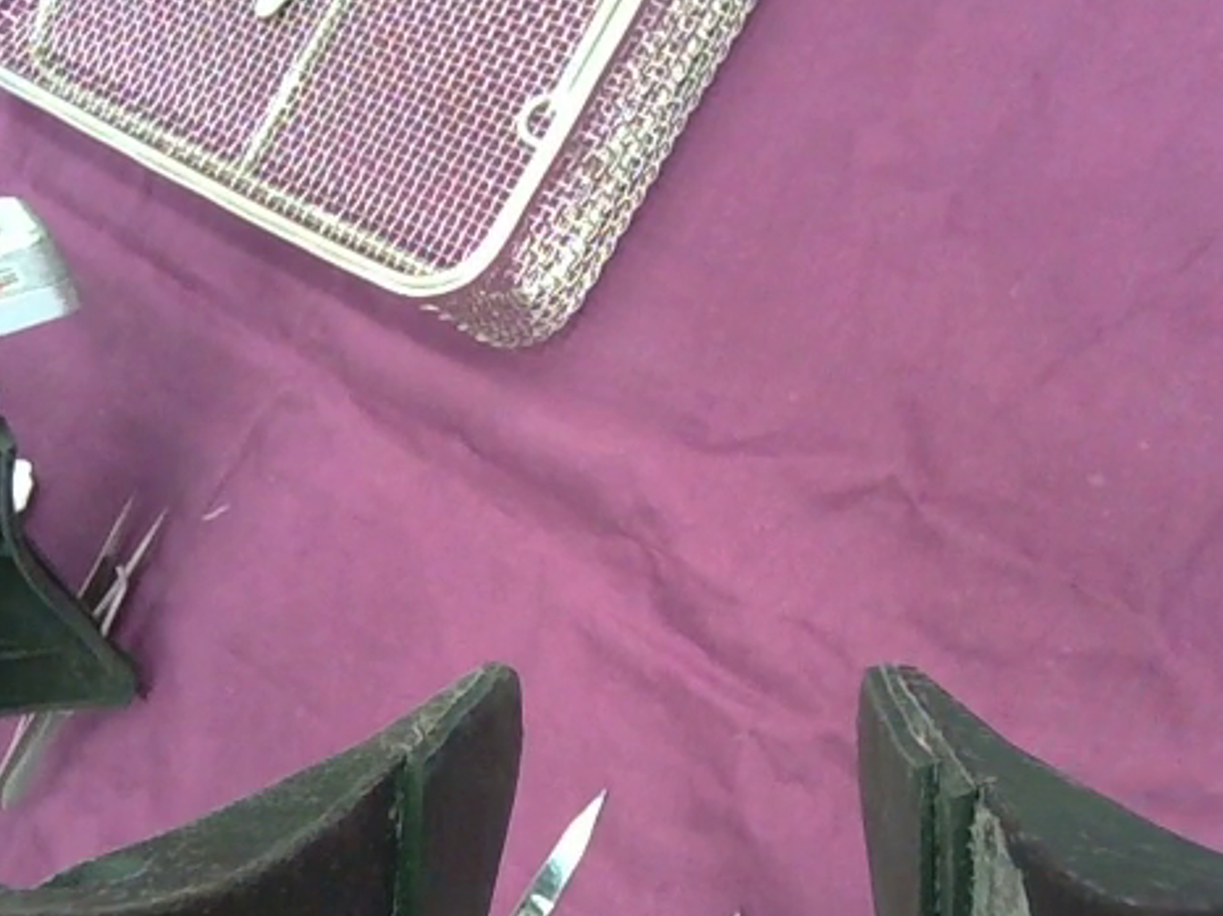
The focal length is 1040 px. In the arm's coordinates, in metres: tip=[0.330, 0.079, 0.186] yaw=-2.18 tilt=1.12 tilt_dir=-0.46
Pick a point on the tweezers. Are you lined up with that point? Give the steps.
Tweezers: pixel (106, 583)
Spot straight below the gripper: (869, 738)
Error right in the image ~ -0.294 m
Error up in the image ~ 0.063 m
Image right, in the arm's axes = (cos(yaw), sin(yaw)) = (cos(-2.18), sin(-2.18)) = (-0.572, -0.820)
Image up, in the arm's axes = (-sin(yaw), cos(yaw)) = (0.820, -0.572)
Move = error right * image right + error up * image up = -0.294 * (-0.572, -0.820) + 0.063 * (0.820, -0.572) = (0.220, 0.205) m
New position = tip + move = (0.330, 0.079) + (0.220, 0.205) = (0.550, 0.284) m
Distance to move = sqrt(0.220**2 + 0.205**2) = 0.301 m
Lined up (within 0.02 m)? 0.301 >= 0.02, so no
